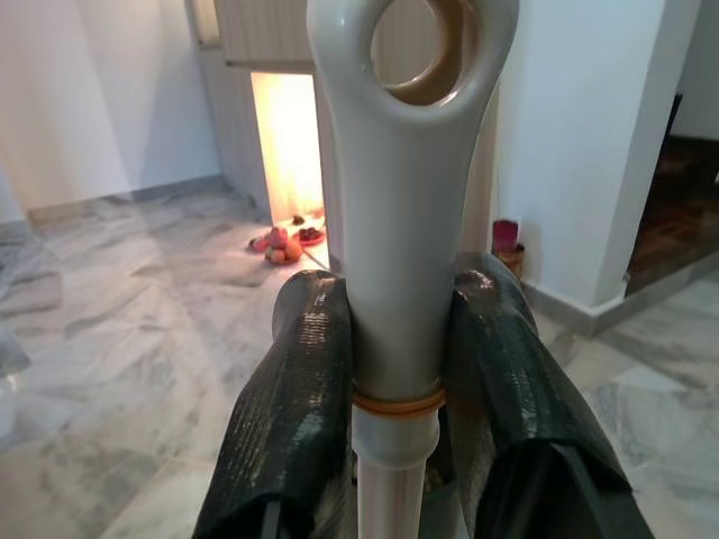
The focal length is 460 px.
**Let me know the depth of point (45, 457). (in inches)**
42.7

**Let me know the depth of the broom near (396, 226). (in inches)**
2.9

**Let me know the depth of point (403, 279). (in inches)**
3.0

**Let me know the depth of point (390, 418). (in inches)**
3.7

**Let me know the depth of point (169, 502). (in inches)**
38.2

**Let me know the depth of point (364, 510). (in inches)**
4.9

